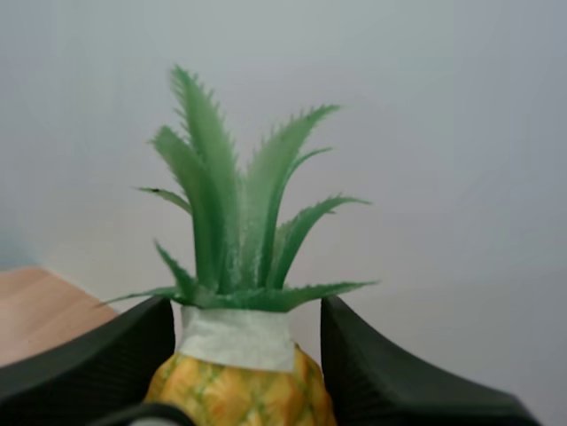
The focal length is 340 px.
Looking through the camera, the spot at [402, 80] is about 22.1 cm away.
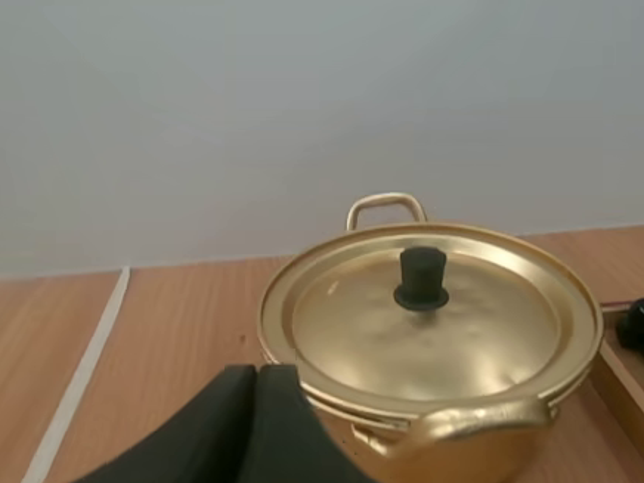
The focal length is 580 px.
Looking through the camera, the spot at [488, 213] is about 50.4 cm away.
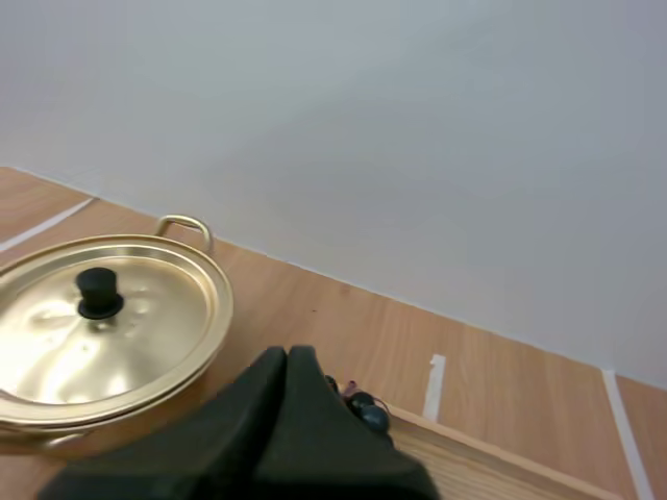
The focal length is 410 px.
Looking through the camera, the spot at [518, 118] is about 31.7 cm away.
